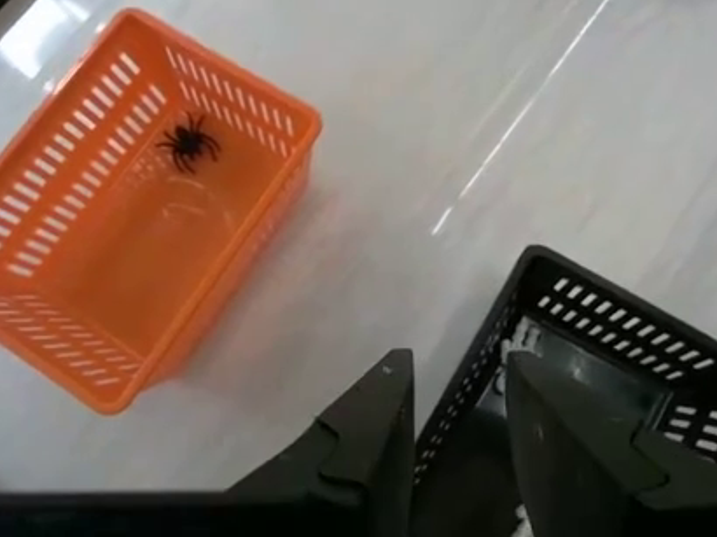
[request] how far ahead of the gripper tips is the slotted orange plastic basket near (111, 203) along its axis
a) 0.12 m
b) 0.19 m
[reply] b
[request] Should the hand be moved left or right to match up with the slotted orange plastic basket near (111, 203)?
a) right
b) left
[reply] b
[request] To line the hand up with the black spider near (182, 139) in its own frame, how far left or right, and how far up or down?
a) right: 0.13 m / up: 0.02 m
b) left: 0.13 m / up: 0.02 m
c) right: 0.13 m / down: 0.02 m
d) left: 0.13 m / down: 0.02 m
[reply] b
